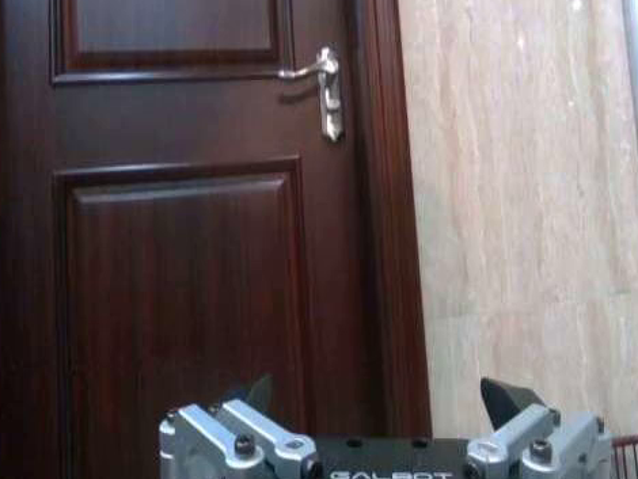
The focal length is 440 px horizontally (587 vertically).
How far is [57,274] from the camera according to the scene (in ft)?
2.661

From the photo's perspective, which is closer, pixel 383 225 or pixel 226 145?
pixel 383 225

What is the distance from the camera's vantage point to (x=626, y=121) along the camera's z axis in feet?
2.767

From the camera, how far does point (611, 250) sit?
2.661 feet

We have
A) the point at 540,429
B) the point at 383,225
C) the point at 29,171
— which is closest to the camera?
the point at 540,429

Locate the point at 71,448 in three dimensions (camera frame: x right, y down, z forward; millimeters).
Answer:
(-421, 269, 789)

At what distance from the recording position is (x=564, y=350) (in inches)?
30.71

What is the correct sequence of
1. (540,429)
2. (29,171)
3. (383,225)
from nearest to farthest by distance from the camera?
(540,429) < (383,225) < (29,171)

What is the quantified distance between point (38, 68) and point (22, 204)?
0.188 metres

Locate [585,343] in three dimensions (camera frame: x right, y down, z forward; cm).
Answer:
(50.2, 14.7, 78.5)

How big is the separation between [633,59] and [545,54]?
0.199 meters

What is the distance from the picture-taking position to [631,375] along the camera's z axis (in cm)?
78.8

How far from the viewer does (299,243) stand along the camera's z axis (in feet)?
2.813

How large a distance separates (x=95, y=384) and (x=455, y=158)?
27.91 inches

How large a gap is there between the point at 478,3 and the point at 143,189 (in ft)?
2.259

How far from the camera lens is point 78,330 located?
0.807m

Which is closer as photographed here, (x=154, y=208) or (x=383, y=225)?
(x=383, y=225)

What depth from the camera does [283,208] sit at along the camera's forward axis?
0.861 meters

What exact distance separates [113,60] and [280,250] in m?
0.408

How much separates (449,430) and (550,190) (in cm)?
39.1

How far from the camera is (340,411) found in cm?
83.5

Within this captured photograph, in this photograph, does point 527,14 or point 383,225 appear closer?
point 383,225

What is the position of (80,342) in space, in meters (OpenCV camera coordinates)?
(-0.413, 0.135, 0.805)
